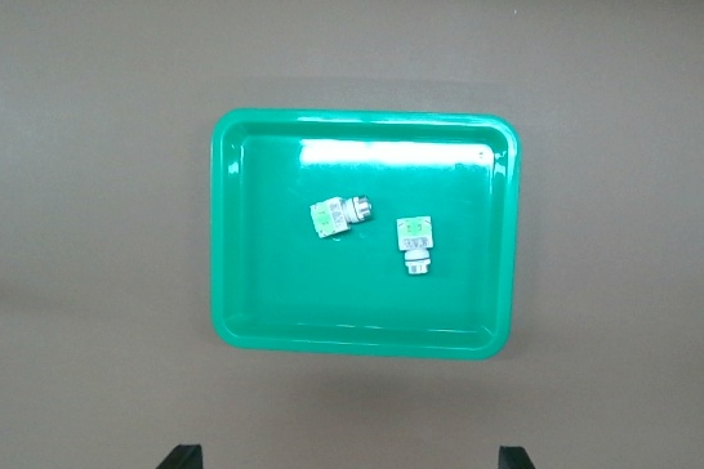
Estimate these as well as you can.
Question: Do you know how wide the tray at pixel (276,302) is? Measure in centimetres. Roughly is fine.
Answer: My estimate is 33 cm.

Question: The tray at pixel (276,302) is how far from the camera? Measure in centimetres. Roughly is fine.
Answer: 58 cm from the camera.

